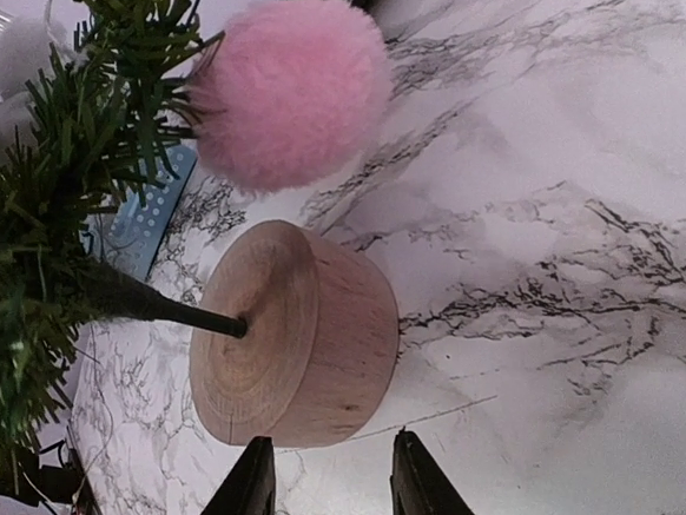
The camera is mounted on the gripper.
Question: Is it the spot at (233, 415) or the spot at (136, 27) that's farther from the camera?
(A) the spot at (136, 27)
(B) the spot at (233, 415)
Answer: B

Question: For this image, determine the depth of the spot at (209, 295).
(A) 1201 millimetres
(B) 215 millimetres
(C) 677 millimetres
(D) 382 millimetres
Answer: B

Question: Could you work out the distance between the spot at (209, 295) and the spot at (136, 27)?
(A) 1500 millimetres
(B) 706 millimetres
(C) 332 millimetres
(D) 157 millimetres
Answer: D

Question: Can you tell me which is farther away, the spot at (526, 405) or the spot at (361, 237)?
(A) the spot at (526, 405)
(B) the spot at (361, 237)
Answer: B

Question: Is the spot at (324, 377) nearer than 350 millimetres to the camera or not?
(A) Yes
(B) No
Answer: A

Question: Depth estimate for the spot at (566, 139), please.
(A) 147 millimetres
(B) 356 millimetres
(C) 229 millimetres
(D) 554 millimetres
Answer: A

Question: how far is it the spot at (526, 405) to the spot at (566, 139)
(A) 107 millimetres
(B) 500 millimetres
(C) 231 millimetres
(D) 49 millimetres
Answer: A

